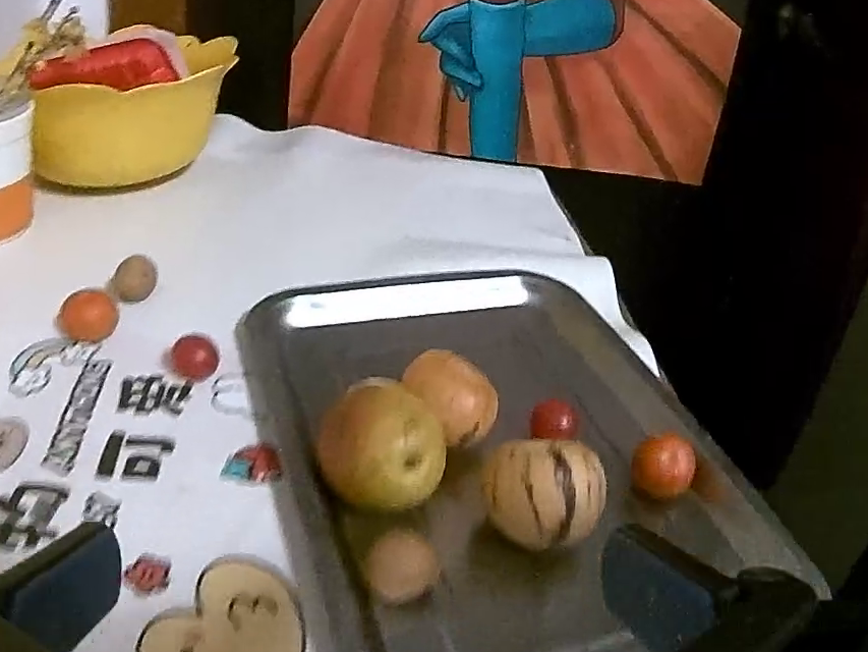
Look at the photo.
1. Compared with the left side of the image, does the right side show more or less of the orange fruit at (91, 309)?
less
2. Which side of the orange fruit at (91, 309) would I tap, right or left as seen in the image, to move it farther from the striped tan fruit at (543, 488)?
right
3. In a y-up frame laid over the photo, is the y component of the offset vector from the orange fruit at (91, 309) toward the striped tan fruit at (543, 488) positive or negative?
negative
